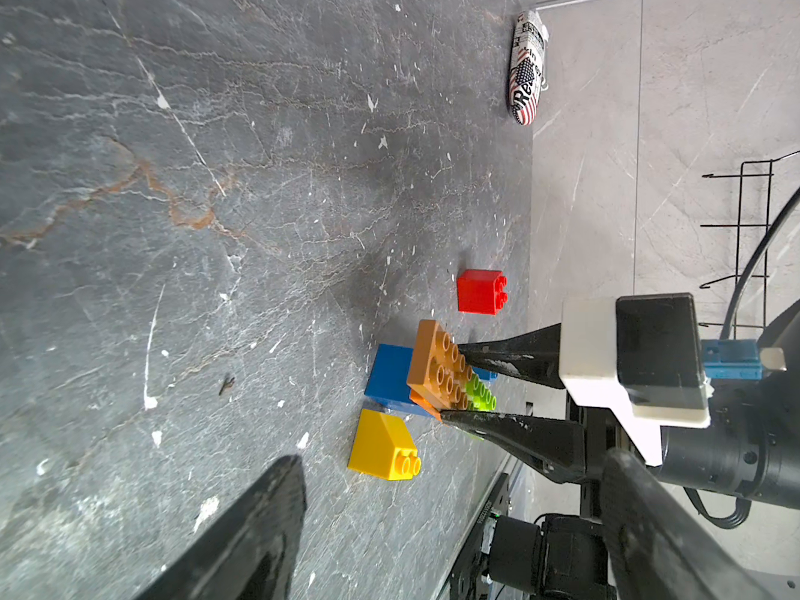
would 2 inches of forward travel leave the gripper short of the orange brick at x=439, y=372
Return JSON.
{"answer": true}
